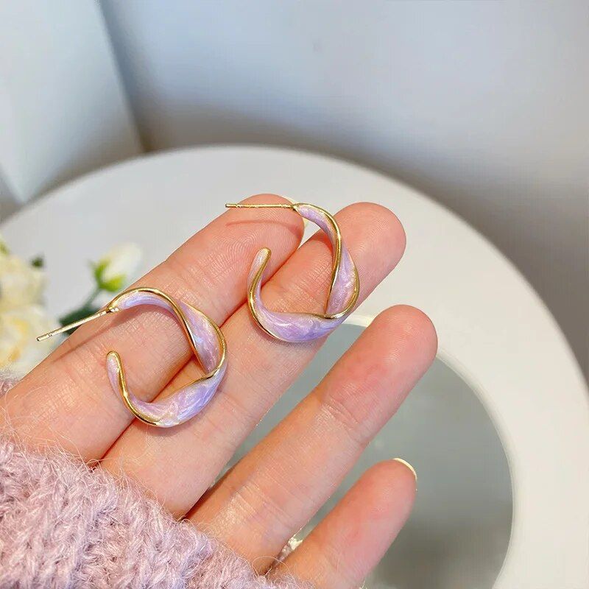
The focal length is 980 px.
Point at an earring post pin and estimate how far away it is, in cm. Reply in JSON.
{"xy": [76, 323], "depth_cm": 17.0}
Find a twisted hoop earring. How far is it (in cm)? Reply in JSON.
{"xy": [199, 345], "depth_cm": 17.3}
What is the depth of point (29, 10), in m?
0.208
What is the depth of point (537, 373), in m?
0.209
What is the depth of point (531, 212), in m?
0.228
